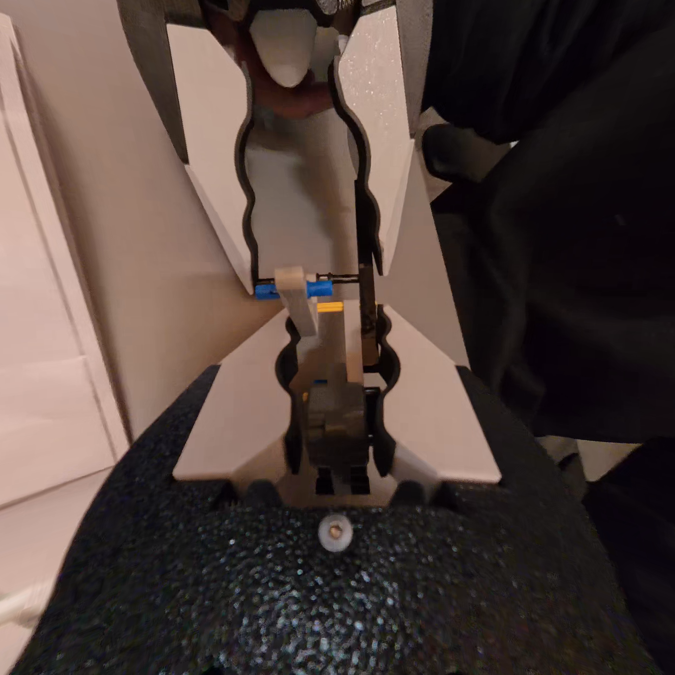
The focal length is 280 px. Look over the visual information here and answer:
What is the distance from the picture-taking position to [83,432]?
0.365 ft

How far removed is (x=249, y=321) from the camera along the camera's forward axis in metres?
0.163

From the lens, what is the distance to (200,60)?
0.099 m

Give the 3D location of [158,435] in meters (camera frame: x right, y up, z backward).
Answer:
(-0.045, -0.025, -0.071)

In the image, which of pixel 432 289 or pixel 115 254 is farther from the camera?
pixel 432 289

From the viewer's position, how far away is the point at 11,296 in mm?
96

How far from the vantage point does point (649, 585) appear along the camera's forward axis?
7.30 inches

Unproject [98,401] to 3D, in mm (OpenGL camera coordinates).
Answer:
(-96, -26, -114)

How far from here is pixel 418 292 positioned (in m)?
0.251

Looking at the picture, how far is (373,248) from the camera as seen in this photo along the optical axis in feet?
0.488

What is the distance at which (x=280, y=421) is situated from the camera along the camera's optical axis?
75mm

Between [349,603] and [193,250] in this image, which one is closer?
[349,603]

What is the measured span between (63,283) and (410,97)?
15.0 cm

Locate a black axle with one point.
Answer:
(339, 276)

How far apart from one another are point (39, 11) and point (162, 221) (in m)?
0.103

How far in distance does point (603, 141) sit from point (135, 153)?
0.337m

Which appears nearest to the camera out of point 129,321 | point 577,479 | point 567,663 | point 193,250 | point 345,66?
point 567,663
